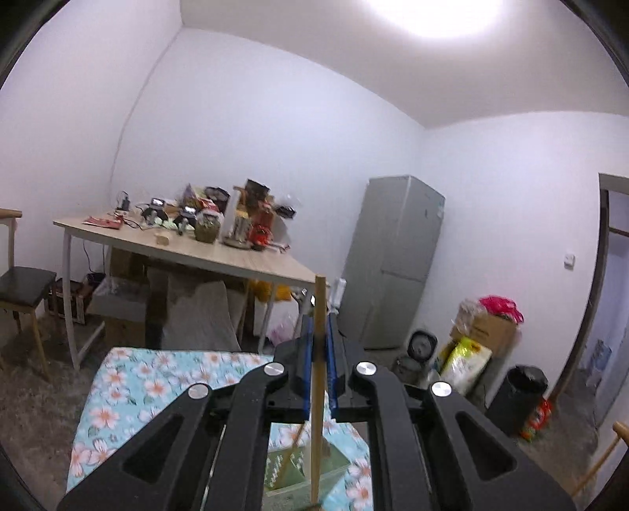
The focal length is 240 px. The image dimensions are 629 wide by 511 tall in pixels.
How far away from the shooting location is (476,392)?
5.023ft

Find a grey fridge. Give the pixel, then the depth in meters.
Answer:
[393, 260], 2.025 meters

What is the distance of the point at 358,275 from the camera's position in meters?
2.328

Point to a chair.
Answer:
[24,283]

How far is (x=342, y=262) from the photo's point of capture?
2584 mm

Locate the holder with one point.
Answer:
(303, 472)

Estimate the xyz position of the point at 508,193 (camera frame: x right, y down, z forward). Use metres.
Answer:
(1.758, -0.652, 1.612)

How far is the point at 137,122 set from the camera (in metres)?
1.484

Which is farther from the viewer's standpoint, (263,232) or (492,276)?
(492,276)

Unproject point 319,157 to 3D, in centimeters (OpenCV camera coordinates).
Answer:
(4.7, -106.9, 223.0)

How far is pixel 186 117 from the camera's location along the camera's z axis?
1.670 m

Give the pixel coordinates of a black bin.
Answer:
(519, 397)

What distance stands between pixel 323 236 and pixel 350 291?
2.018 ft

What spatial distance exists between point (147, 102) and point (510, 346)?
3835 millimetres

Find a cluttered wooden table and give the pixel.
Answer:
(220,256)

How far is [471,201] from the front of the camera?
198.0 cm

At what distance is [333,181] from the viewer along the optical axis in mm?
2339

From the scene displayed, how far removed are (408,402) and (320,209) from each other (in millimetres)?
2368

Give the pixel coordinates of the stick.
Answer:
[319, 299]

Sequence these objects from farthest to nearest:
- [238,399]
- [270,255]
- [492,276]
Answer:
[492,276]
[270,255]
[238,399]

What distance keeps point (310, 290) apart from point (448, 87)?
8.559 feet

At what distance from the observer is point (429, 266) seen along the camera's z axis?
89.08 inches

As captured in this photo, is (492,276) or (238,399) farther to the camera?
(492,276)
